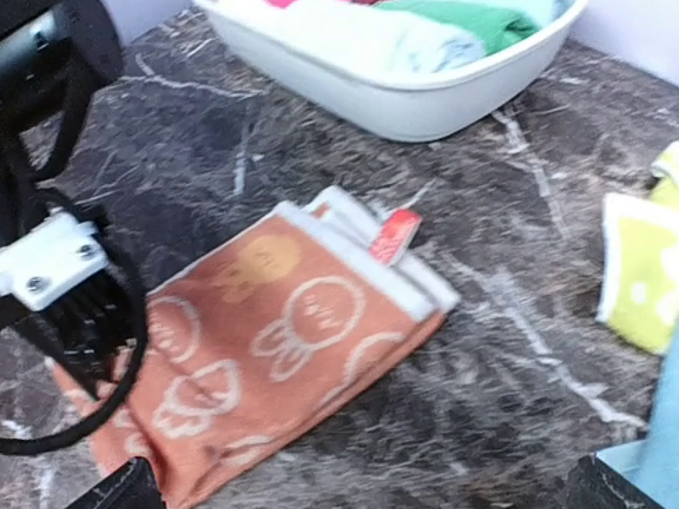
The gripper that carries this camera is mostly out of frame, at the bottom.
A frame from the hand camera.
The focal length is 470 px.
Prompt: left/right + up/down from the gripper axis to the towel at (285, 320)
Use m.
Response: left 0.043 m / down 0.061 m

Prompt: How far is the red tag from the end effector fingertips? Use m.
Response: 0.187 m

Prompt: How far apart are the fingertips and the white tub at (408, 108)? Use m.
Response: 0.270 m

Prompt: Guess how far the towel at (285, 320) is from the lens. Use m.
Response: 0.263 m

